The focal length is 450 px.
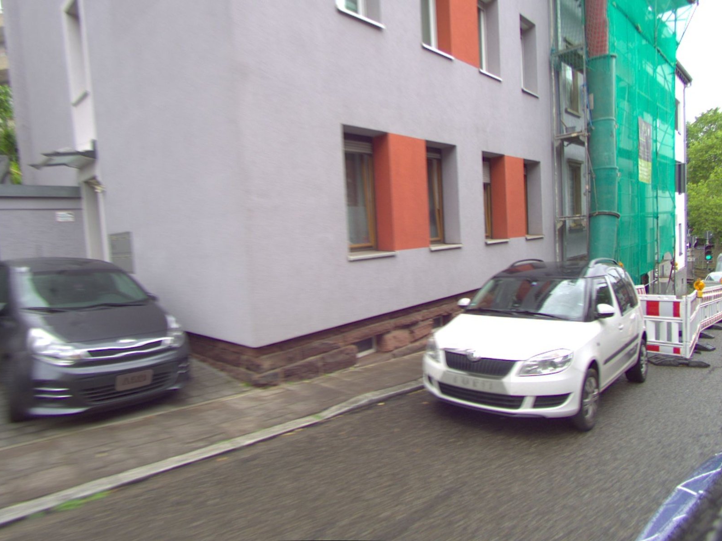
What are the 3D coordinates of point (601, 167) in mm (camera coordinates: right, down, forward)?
(5797, -2401, 11204)

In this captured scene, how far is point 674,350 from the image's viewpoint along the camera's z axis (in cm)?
790

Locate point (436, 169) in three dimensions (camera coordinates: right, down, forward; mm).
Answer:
(1462, -1889, 8776)

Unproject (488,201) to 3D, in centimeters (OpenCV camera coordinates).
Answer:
(284, -150, 1024)

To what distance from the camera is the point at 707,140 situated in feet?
183

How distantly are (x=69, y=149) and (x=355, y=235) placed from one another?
6821mm

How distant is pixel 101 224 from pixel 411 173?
6024 millimetres

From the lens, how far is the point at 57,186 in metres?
8.69

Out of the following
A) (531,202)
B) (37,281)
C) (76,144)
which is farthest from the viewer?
(531,202)

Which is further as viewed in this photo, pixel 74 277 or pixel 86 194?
pixel 86 194

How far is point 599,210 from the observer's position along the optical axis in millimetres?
11225

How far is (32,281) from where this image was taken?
217 inches

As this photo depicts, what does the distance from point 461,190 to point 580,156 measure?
24.1ft

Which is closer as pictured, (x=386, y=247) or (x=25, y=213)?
(x=386, y=247)

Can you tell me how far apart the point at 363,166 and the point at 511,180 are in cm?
436

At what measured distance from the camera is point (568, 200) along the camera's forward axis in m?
13.2

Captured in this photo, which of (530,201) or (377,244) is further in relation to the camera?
(530,201)

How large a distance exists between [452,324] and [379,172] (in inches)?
119

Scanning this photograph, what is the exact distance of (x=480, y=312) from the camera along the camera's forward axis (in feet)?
17.0

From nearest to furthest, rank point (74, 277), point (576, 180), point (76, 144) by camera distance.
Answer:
point (74, 277)
point (76, 144)
point (576, 180)

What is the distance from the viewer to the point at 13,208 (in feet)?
27.0

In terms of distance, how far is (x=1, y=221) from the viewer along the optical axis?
26.5 ft

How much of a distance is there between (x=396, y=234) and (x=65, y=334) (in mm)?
4634
